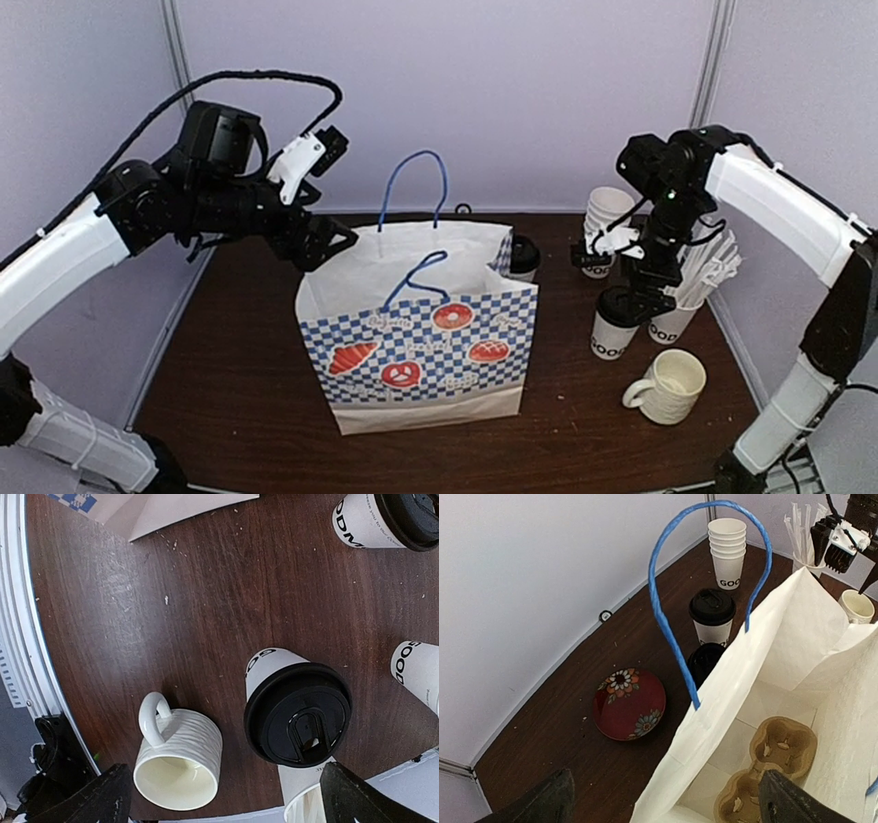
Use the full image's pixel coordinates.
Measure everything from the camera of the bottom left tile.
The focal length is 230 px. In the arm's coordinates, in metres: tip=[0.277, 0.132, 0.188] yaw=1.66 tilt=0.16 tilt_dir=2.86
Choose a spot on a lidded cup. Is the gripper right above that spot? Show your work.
Lidded cup: at (298, 713)
Spot straight below the gripper: (216, 663)
Gap right in the picture: about 0.053 m
Gap up in the picture: about 0.000 m
Picture right, in the arm's axes = (cos(yaw), sin(yaw)) = (cos(1.66), sin(1.66)) = (-0.089, 0.996)
Picture up, in the arm's axes = (-sin(yaw), cos(yaw)) = (-0.996, -0.089)
Move = gap right * picture right + gap up * picture up = 0.053 * (-0.089, 0.996) + 0.000 * (-0.996, -0.089) = (-0.005, 0.053) m
Target = tip + move = (0.277, 0.132) + (-0.005, 0.053) = (0.272, 0.185) m
Length of the move = sqrt((-0.005)^2 + 0.053^2) = 0.053 m
Lined up (within 0.02 m)? 0.053 >= 0.02, so no
